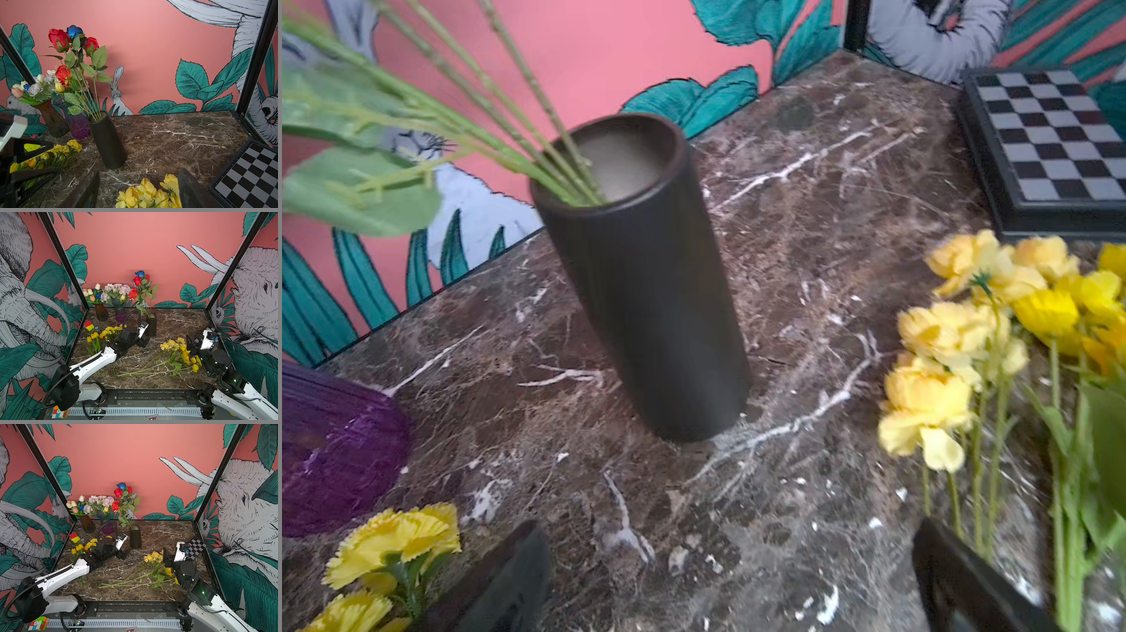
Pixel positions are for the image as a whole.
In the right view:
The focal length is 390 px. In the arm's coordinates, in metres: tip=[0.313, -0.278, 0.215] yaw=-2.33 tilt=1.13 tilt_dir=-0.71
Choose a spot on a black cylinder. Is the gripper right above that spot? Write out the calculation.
Black cylinder: pixel (649, 292)
Where the gripper would land: (760, 604)
Gap right in the picture ≈ -0.040 m
Gap up in the picture ≈ 0.104 m
Picture right, in the arm's axes = (cos(yaw), sin(yaw)) = (cos(-2.33), sin(-2.33)) = (-0.688, -0.725)
Picture up, in the arm's axes = (-sin(yaw), cos(yaw)) = (0.725, -0.688)
Move = gap right × picture right + gap up × picture up = -0.040 × (-0.688, -0.725) + 0.104 × (0.725, -0.688) = (0.103, -0.043) m
Target = tip + move = (0.313, -0.278) + (0.103, -0.043) = (0.416, -0.321) m
Length of the move = √(0.103² + (-0.043)²) = 0.112 m
Lined up (within 0.02 m)? 0.112 ≥ 0.02, so no
